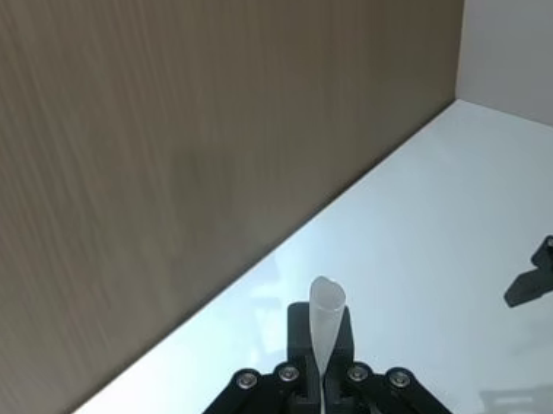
If you measured straight from the spot at 451,168 to the spot at 391,204 with a ruler, what would you get (centimetres)? roughly 10.2 centimeters
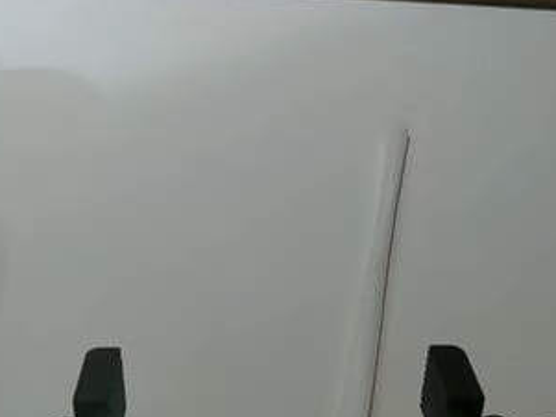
If you measured straight from the spot at 440,270 to the spot at 505,148 with a ruler, what would you get (centimetres)? roughly 8.5 centimeters
